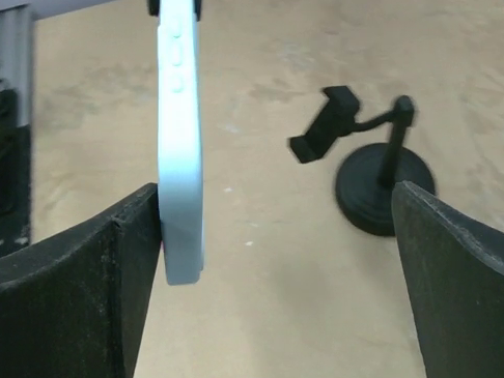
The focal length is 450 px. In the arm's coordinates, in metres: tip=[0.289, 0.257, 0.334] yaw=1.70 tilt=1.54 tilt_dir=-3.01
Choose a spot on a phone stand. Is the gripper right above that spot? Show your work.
Phone stand: pixel (381, 186)
Spot straight below the gripper: (306, 372)
Gap right in the image ≈ 0.088 m
Gap up in the image ≈ 0.178 m
Image right, in the arm's axes = (cos(yaw), sin(yaw)) = (cos(1.70), sin(1.70)) = (-0.129, 0.992)
Image up, in the arm's axes = (-sin(yaw), cos(yaw)) = (-0.992, -0.129)
Move = gap right × image right + gap up × image up = 0.088 × (-0.129, 0.992) + 0.178 × (-0.992, -0.129) = (-0.188, 0.064) m
Goal = tip + move = (0.289, 0.257) + (-0.188, 0.064) = (0.101, 0.321) m
Distance to move = √((-0.188)² + 0.064²) = 0.199 m
Lined up (within 0.02 m)? 0.199 ≥ 0.02, so no
